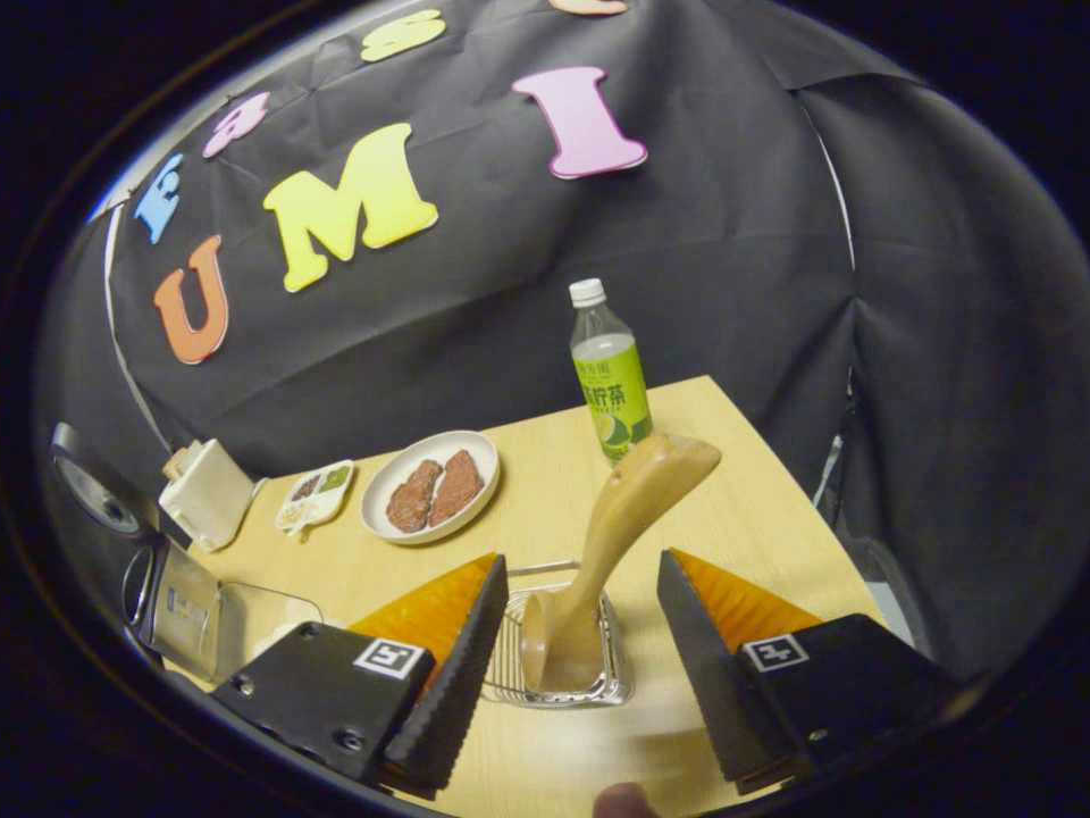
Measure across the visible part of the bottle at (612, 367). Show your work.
Actual size ≈ 5.8 cm
Endpoints: (578, 376), (639, 361)
Apparent size = sqrt((639 - 578)^2 + (376 - 361)^2) = 63 px
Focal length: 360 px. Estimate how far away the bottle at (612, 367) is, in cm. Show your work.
Distance = focal length * actual size / apparent size = 360 * 5.8 / 63 = 33.1 cm
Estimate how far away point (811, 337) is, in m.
0.588
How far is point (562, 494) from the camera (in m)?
0.380
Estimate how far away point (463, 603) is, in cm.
10.2
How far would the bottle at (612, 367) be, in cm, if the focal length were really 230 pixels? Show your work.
Distance = focal length * actual size / apparent size = 230 * 5.8 / 63 = 21.2 cm
